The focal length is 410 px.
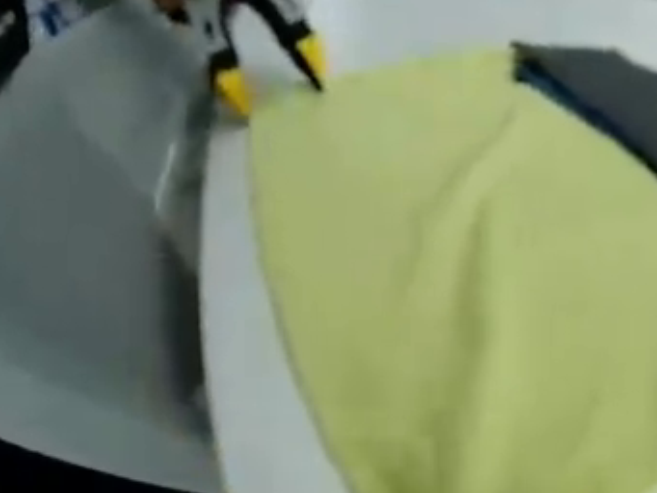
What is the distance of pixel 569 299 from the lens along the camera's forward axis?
13.8 cm

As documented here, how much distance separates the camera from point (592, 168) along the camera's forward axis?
193 mm

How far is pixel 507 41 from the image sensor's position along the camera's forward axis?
0.367m

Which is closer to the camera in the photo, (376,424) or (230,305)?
(376,424)

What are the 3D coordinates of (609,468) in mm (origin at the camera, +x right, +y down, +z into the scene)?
(86, 70, 90)

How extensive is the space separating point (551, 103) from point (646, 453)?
24.9 cm

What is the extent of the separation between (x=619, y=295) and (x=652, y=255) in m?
0.036

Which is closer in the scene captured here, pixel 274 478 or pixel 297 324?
pixel 274 478

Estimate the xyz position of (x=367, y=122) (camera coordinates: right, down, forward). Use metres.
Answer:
(0.022, -0.084, 0.265)

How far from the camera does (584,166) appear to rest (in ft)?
0.642

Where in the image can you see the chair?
(10,305)

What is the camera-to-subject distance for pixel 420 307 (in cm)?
15.3

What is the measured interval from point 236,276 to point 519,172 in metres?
0.155

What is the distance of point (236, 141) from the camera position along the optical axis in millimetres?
285

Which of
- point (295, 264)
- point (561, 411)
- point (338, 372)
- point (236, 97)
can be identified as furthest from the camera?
point (236, 97)

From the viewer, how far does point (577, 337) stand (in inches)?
4.96

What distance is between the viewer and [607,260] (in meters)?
0.147
